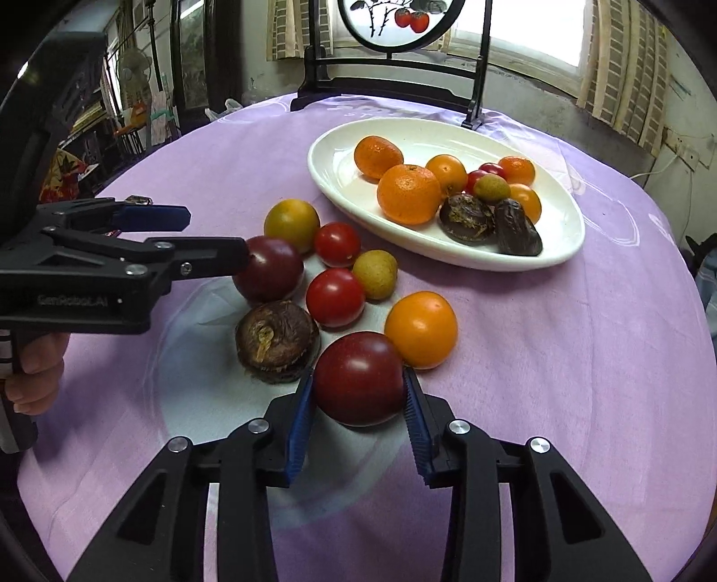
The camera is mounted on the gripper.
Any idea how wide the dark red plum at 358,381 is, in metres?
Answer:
0.034 metres.
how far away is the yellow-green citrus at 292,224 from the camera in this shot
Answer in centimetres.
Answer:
16.0 centimetres.
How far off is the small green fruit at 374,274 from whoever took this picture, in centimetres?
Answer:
14.5 centimetres.
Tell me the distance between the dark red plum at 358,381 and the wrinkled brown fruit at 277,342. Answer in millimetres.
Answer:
45 millimetres.
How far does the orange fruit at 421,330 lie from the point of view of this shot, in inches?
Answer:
4.6 inches.
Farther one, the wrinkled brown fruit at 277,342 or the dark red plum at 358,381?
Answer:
The wrinkled brown fruit.
